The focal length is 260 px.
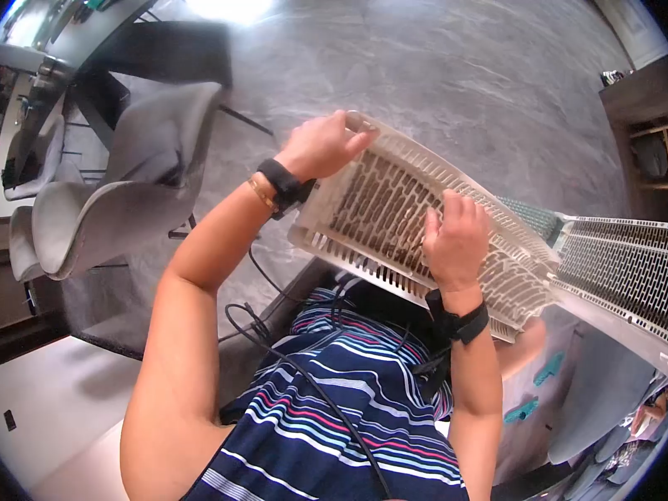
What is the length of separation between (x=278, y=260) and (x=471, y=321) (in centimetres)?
86.0

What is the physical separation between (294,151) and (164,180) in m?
0.385

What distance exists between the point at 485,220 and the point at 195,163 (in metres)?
0.610

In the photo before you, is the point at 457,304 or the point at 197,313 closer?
the point at 197,313

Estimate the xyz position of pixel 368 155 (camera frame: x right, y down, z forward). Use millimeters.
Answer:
(53, -143, 369)

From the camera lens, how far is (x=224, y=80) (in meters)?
0.954

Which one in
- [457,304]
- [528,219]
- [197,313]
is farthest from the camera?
[528,219]

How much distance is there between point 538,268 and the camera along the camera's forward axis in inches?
16.78

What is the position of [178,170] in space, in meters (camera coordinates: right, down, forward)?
(-0.362, -0.185, 0.499)

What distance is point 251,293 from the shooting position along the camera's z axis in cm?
106.6

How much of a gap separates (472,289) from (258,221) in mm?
279

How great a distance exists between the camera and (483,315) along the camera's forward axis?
0.930 feet

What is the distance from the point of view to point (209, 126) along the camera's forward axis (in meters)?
0.549

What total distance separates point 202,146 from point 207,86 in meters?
0.196

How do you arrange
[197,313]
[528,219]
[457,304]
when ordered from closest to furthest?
[197,313]
[457,304]
[528,219]

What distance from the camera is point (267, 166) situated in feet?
0.934

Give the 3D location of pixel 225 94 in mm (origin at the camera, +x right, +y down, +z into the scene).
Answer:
(-521, -752, 993)

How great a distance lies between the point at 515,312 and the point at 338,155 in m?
0.446

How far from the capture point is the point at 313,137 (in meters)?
0.293

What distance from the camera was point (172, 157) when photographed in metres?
0.489

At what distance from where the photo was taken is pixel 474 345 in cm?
26.8

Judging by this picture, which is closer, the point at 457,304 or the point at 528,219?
the point at 457,304
